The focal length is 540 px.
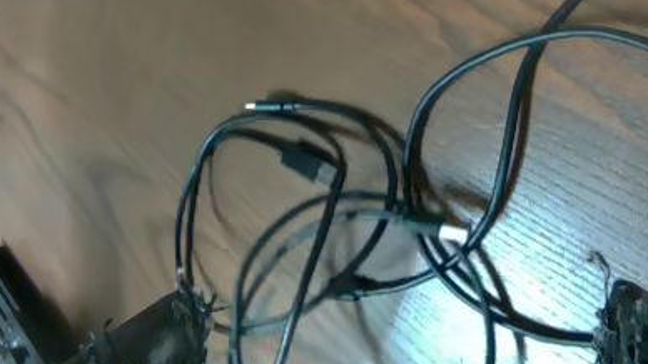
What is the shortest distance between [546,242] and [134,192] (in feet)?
1.07

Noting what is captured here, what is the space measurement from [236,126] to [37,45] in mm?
296

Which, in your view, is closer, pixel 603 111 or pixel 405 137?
pixel 603 111

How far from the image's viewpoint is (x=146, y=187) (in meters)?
0.43

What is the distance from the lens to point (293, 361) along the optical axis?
1.127 feet

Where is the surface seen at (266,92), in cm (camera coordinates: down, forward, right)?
(-5.5, 33.8, -3.5)

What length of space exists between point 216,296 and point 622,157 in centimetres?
27.9

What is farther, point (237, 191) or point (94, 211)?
point (94, 211)

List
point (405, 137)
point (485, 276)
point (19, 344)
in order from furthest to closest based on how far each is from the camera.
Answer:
1. point (19, 344)
2. point (405, 137)
3. point (485, 276)

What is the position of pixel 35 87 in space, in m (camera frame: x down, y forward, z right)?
(-0.092, 0.546, -0.274)

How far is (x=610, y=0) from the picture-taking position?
0.20 metres

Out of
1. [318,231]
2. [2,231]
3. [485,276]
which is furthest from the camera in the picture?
[2,231]

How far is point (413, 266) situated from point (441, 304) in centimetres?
2.4

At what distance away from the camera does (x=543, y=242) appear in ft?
0.76

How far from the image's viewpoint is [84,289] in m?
0.51

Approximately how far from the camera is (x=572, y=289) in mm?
225

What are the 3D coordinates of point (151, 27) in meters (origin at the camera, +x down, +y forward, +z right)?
(-0.116, 0.413, -0.128)

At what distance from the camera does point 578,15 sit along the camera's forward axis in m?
0.21

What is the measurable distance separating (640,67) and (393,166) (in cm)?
12.6

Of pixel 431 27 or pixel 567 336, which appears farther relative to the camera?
pixel 431 27

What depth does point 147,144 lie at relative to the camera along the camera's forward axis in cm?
42.9

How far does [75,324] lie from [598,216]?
1.565 ft

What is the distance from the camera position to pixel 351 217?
0.991 ft
